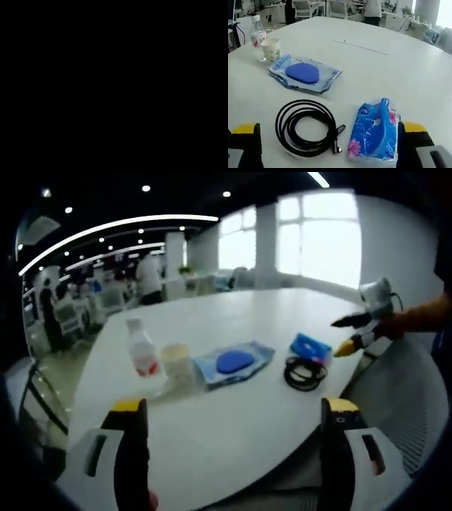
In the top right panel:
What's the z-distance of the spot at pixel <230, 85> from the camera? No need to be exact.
27 cm
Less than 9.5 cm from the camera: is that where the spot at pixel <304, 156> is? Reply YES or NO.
NO
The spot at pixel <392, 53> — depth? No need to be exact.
54 cm
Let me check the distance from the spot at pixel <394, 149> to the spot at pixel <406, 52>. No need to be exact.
57 cm
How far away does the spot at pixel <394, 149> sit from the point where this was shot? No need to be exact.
17 cm
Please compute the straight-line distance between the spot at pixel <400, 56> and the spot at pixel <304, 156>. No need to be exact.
57 cm
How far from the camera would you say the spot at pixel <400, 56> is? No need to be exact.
53 cm
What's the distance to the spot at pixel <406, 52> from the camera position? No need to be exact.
58 cm
